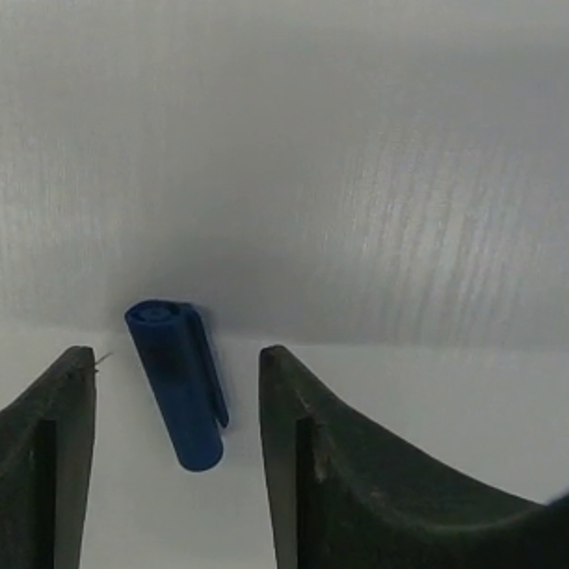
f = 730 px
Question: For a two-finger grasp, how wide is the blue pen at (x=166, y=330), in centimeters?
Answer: 1.4 cm

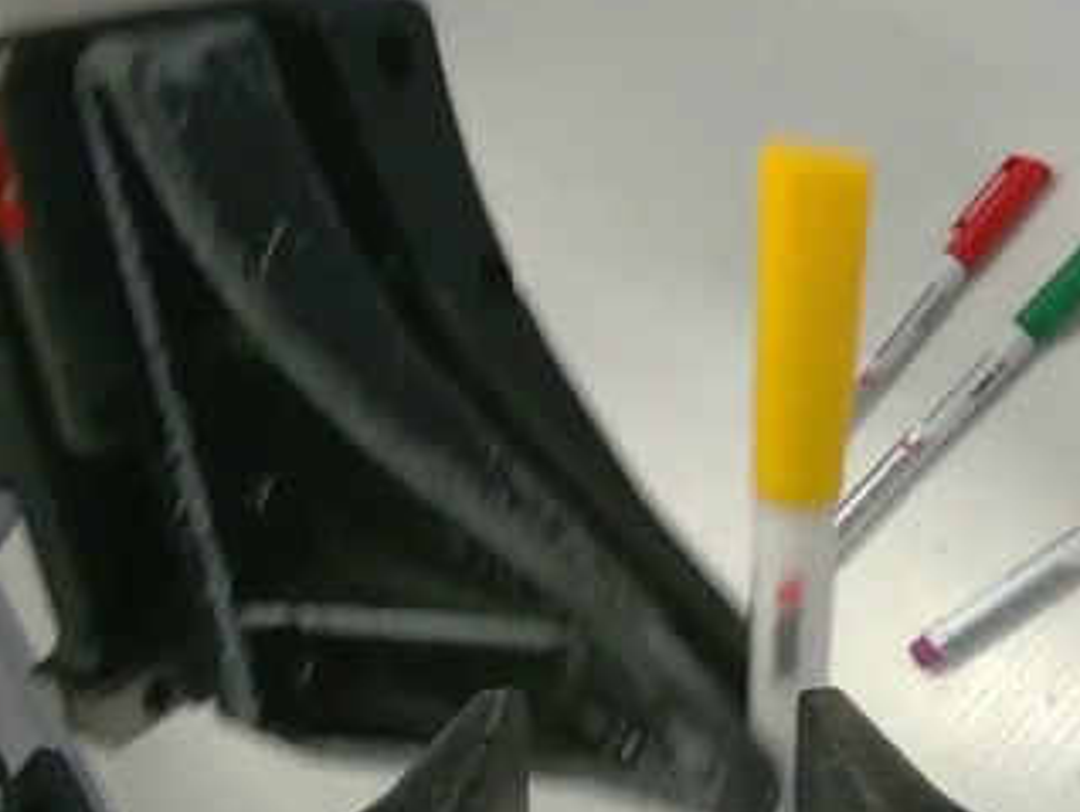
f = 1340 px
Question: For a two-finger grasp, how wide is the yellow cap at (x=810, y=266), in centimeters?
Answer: 1.1 cm

